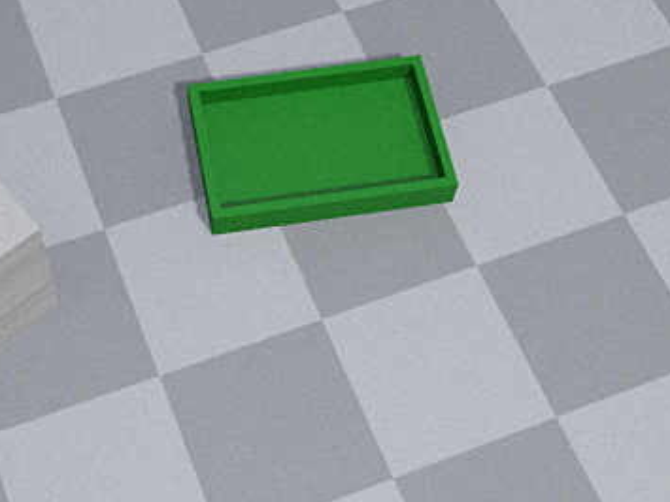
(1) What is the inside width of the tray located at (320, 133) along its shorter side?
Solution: roughly 4.3 cm
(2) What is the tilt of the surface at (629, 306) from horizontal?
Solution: roughly 0 deg
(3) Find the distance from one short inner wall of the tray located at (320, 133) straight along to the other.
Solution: roughly 7.1 cm
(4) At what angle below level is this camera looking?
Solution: roughly 63 deg
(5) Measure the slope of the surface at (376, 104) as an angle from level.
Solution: roughly 0 deg
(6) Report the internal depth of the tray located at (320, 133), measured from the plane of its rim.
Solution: roughly 0.8 cm
